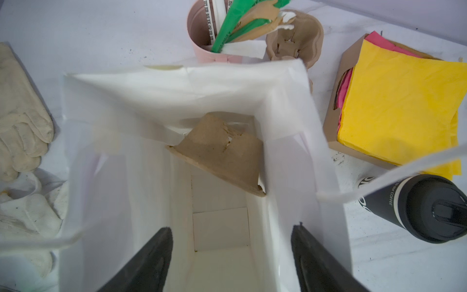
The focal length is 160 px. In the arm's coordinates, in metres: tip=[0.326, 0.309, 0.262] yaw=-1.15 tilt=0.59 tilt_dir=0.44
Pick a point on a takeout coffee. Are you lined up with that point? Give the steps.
Takeout coffee: at (417, 207)
Spot straight below the gripper: (230, 183)
Gap right in the image ≈ 0.257 m
Gap up in the image ≈ -0.018 m
Image right, in the arm's axes = (cos(yaw), sin(yaw)) = (cos(-1.15), sin(-1.15)) = (0.408, -0.913)
Image up, in the arm's axes = (-sin(yaw), cos(yaw)) = (0.913, 0.408)
Move = gap right × image right + gap up × image up = 0.257 × (0.408, -0.913) + (-0.018) × (0.913, 0.408) = (0.088, -0.242) m
Goal = tip + move = (0.326, 0.309) + (0.088, -0.242) = (0.414, 0.067) m
Length of the move = √(0.088² + (-0.242)²) = 0.258 m
Lined up (within 0.02 m)? 0.258 ≥ 0.02, so no
